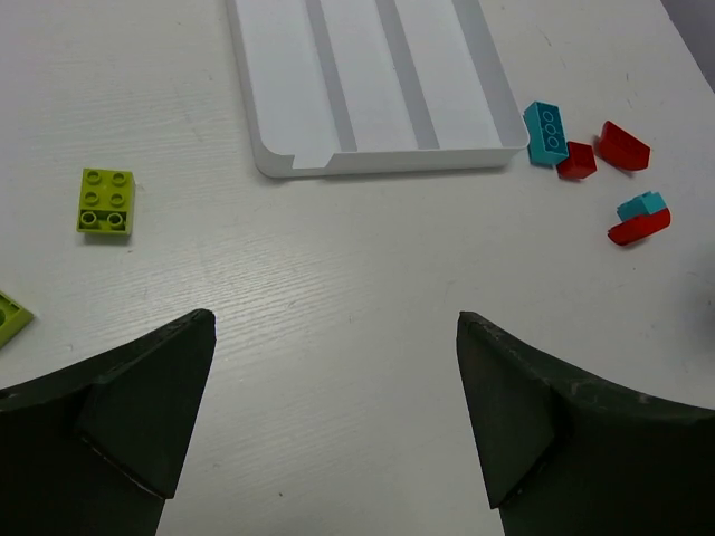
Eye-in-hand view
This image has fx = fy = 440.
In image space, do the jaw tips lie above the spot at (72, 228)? no
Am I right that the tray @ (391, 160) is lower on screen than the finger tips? no
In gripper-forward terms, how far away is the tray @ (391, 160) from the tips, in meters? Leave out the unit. 0.238
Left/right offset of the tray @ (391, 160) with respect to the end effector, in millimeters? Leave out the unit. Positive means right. 41
